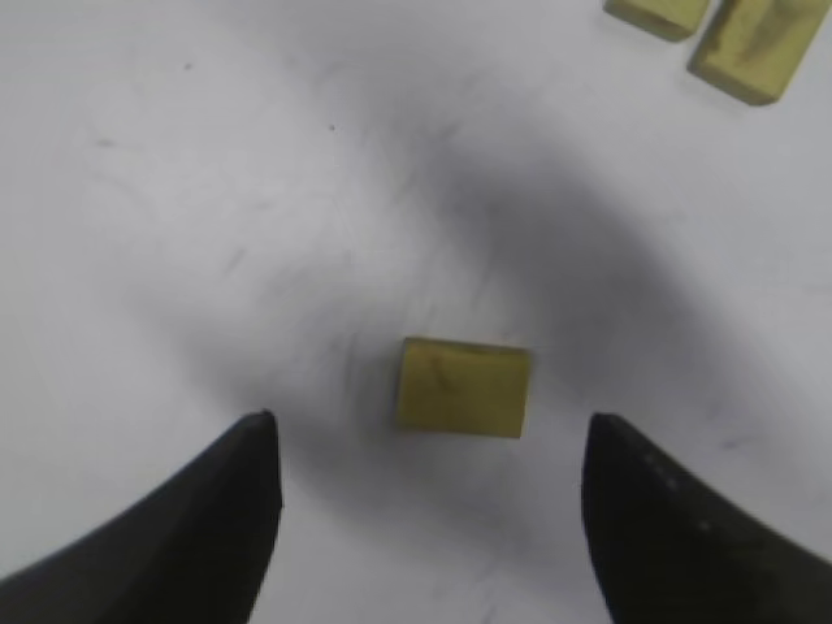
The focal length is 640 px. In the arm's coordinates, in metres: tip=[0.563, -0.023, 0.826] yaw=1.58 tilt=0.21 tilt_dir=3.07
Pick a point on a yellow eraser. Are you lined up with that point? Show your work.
Yellow eraser: at (458, 386)
Going straight down, the gripper lands at: (425, 400)
Offset right in the image ≈ 0.008 m
Offset up in the image ≈ 0.004 m
Image right, in the arm's axes = (cos(yaw), sin(yaw)) = (cos(1.58), sin(1.58)) = (-0.009, 1.000)
Image up, in the arm's axes = (-sin(yaw), cos(yaw)) = (-1.000, -0.009)
Move = offset right × image right + offset up × image up = 0.008 × (-0.009, 1.000) + 0.004 × (-1.000, -0.009) = (-0.004, 0.008) m
New position = tip + move = (0.563, -0.023) + (-0.004, 0.008) = (0.559, -0.015) m
Distance to move = √((-0.004)² + 0.008²) = 0.009 m
Lined up (within 0.02 m)? 0.009 < 0.02, so yes
